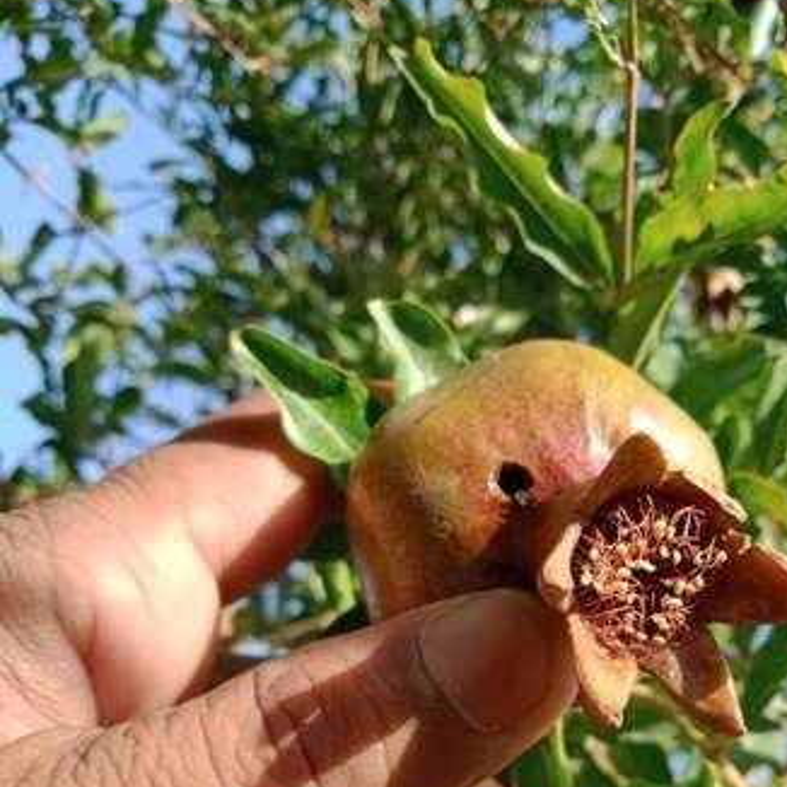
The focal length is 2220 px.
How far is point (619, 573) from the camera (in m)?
0.296
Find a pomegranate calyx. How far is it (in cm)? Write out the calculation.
Location: (662, 585)
Edge pixels: (592, 481), (742, 730)
Apparent size = sqrt((742 - 592)**2 + (730 - 481)**2) = 291 px
Real size ~ 3.9 cm
Depth = focal length * real size / apparent size = 2220 * 3.9 / 291 = 29.8 cm
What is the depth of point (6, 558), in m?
0.350
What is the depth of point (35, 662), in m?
0.341
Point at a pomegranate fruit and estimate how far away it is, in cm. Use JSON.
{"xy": [570, 520], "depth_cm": 28.7}
